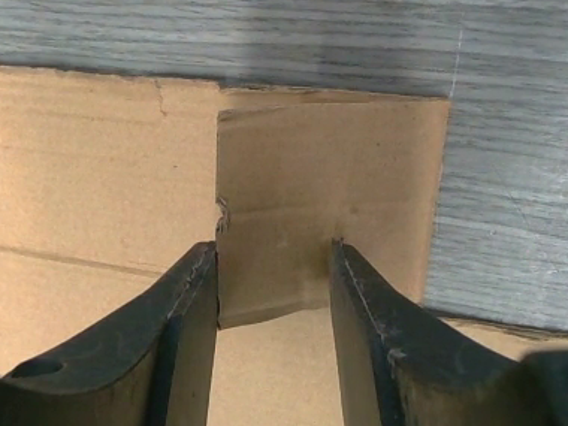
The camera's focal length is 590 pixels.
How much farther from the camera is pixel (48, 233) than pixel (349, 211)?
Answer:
Around 0.031m.
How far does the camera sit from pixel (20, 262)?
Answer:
Around 0.189m.
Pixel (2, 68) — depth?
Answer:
Around 0.168m.
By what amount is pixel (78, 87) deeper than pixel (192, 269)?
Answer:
Around 0.043m.
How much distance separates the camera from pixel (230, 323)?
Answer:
Around 0.149m.
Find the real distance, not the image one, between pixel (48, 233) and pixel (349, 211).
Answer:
Around 0.096m.
